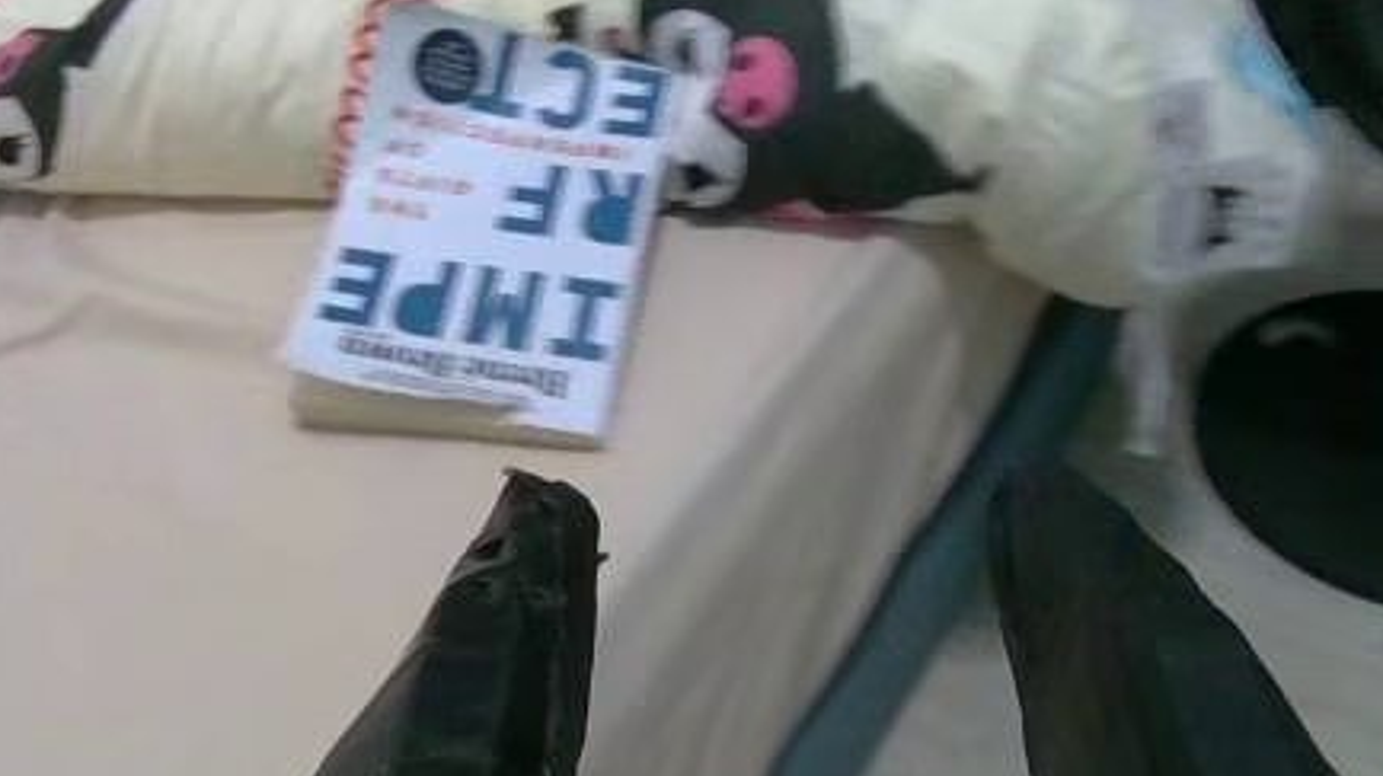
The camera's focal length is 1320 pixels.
### Need depth of the book from the camera.
A) 58.1 centimeters
B) 166.9 centimeters
C) 98.4 centimeters
A

### Would the book go between two walls 7 centimeters apart?
A) Yes
B) No
B

